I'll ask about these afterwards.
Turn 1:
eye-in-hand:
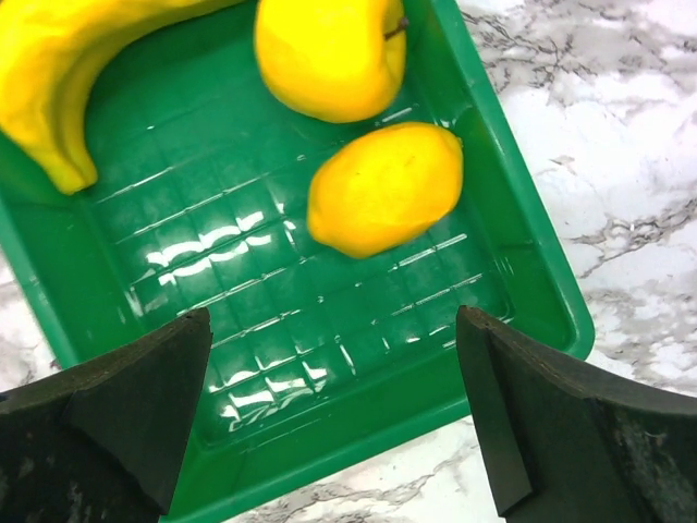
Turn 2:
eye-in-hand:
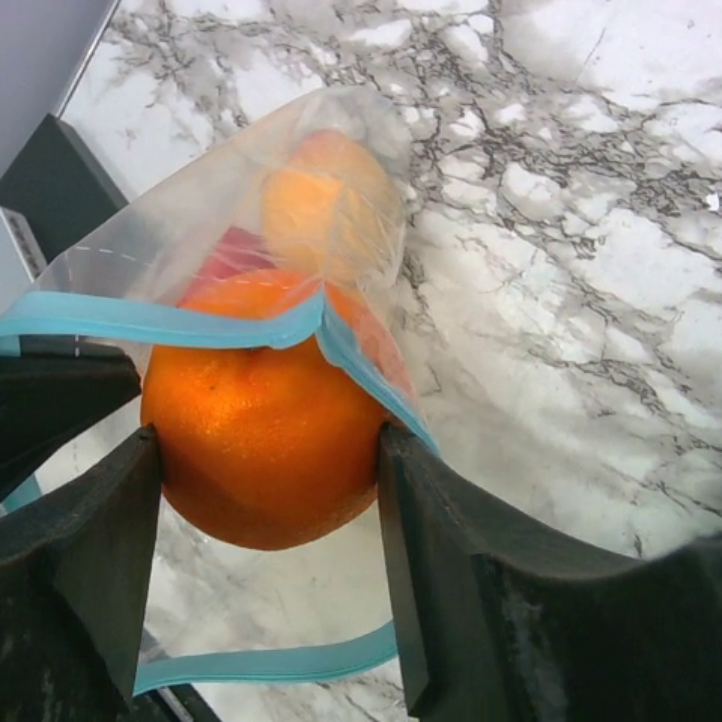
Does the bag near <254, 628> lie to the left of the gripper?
Yep.
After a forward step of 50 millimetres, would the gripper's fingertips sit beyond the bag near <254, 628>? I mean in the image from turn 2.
Yep.
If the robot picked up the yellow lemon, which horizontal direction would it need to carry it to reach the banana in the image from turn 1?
left
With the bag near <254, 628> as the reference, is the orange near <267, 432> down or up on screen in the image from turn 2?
up
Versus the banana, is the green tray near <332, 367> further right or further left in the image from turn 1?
right
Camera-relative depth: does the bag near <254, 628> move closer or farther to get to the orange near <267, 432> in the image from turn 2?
closer
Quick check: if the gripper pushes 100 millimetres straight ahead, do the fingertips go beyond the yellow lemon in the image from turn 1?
Yep.
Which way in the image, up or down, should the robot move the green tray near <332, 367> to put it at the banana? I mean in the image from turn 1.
up
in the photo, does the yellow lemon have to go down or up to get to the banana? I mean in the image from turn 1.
up
